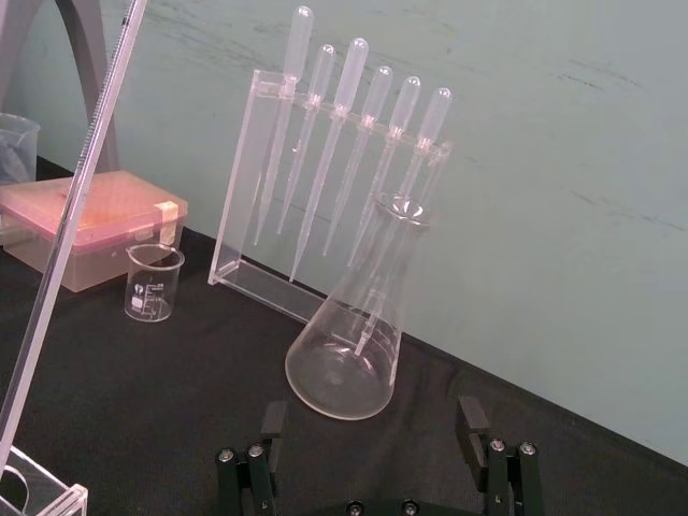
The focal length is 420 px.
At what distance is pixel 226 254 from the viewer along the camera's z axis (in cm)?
39.4

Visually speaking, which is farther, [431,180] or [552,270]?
[552,270]

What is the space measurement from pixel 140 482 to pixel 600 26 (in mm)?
635

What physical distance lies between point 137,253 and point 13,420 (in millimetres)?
185

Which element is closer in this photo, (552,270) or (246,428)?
(246,428)

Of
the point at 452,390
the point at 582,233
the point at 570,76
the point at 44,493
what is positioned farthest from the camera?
the point at 582,233

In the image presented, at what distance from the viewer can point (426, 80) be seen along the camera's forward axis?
581mm

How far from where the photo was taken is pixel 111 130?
0.404 metres

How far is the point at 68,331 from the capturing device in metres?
0.291

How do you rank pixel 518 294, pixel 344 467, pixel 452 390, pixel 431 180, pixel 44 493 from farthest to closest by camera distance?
1. pixel 518 294
2. pixel 452 390
3. pixel 431 180
4. pixel 344 467
5. pixel 44 493

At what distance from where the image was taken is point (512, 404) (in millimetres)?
379

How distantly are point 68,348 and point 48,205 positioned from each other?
114 millimetres

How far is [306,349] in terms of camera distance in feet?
1.005

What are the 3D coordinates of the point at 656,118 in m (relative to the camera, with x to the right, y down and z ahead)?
(0.374, -0.178, 0.510)

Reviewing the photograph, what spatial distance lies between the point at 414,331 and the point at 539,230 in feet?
0.824

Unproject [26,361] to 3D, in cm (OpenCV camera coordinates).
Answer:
(-11.8, 3.5, 15.3)

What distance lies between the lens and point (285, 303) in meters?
0.392

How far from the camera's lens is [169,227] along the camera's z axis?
0.387 m

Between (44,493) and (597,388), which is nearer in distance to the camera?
(44,493)

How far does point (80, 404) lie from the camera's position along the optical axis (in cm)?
24.6

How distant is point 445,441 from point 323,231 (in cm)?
40.6

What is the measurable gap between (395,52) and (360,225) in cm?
24.5

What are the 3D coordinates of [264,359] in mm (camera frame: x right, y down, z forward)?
(-65, 74, 328)
